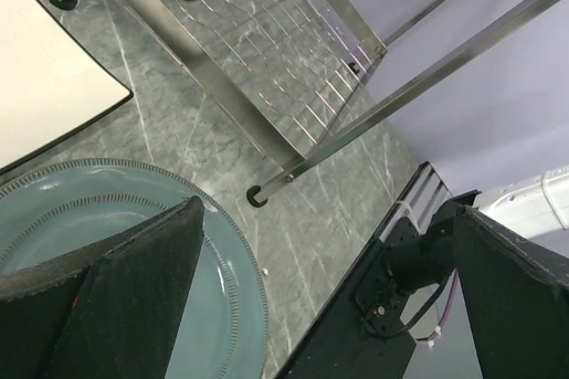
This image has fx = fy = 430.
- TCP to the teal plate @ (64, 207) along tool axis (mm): 77
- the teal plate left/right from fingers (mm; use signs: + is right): -185
